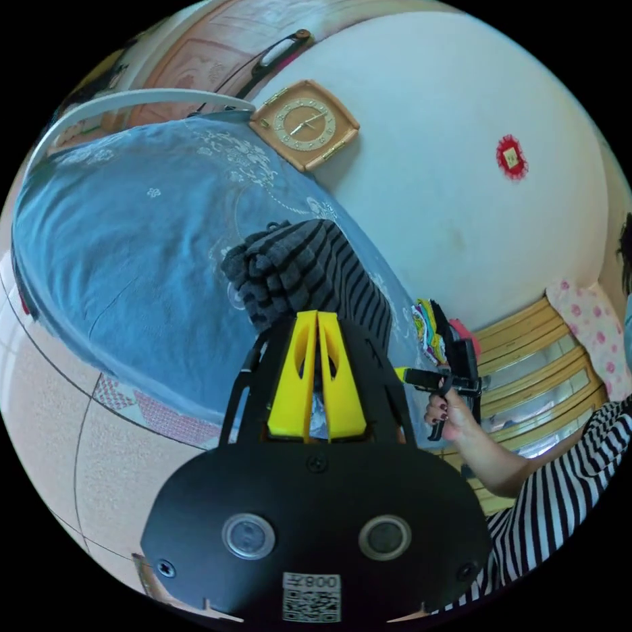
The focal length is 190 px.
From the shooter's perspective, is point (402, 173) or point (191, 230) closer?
point (191, 230)

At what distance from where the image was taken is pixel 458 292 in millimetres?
1454

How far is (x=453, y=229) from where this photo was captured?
42.69 inches

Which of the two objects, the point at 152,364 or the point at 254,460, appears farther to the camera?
the point at 152,364

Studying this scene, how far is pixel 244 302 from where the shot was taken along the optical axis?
1.041 ft

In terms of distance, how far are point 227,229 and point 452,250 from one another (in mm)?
1534

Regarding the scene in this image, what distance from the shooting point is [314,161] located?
0.825 metres

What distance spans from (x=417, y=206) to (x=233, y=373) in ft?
4.547

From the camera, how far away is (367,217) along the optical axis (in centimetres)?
117.9

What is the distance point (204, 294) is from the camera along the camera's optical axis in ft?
0.896

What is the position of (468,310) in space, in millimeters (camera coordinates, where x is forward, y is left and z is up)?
(1581, -1578, 70)

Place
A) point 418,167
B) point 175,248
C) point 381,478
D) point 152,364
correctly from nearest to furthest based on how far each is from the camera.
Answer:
1. point 381,478
2. point 152,364
3. point 175,248
4. point 418,167

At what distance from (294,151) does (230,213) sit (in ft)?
2.543

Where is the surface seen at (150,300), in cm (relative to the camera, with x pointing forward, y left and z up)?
(20.3, 22.8, 2.3)

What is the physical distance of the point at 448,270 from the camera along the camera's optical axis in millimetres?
1323

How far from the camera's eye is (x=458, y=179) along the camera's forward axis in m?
0.829

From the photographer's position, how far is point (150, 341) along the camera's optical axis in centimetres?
19.2

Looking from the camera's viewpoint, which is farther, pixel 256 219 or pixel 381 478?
pixel 256 219

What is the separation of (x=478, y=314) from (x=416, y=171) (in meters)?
1.605

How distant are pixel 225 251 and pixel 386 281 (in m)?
1.012

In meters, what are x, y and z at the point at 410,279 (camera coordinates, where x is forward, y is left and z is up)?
(1.476, -0.796, 0.309)

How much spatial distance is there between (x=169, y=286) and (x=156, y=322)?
0.058 metres

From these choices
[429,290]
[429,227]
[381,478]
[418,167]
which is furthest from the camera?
[429,290]
